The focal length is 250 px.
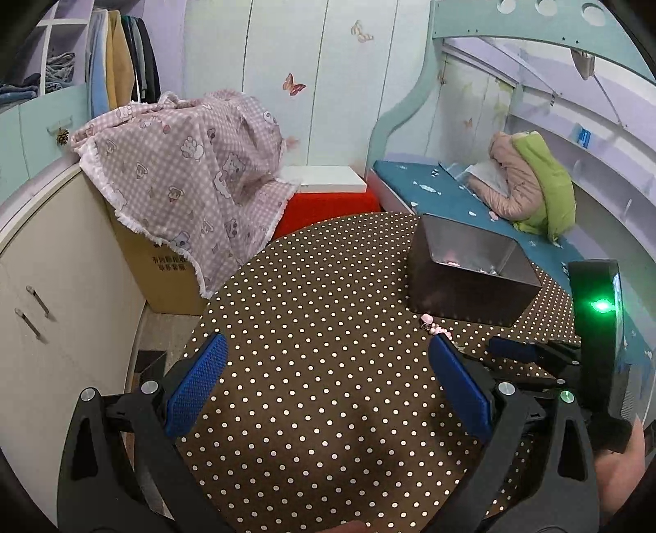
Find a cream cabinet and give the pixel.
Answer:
(49, 312)

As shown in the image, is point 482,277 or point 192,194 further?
point 192,194

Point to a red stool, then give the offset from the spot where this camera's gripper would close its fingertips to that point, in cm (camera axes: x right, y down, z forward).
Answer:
[328,205], offset (0.2, -32.9, 111.7)

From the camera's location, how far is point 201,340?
0.196 metres

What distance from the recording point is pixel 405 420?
0.160m

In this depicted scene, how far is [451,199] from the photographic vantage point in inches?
47.00

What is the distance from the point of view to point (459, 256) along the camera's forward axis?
0.299 metres

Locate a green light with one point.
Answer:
(602, 306)

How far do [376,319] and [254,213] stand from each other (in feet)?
3.166

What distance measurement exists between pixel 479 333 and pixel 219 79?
1472 millimetres

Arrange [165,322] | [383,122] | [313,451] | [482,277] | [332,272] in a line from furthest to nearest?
[383,122], [165,322], [332,272], [482,277], [313,451]

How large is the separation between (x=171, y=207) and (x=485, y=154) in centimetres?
206.2

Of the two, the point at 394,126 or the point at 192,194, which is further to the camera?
the point at 394,126

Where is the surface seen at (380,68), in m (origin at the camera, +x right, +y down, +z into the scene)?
(0.300, -1.120, 1.097)

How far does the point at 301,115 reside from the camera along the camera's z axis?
4.032 feet

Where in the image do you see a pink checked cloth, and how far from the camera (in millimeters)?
[185,181], 610 millimeters

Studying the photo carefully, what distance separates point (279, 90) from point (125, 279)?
119.0cm

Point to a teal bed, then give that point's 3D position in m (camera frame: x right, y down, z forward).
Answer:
(431, 193), at (0.541, -0.372, 1.212)

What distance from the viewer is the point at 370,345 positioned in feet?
0.704

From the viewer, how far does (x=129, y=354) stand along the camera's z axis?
2.418 ft

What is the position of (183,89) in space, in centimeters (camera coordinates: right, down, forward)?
(-76.6, -92.4, 92.7)

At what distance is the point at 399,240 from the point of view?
1.140 feet
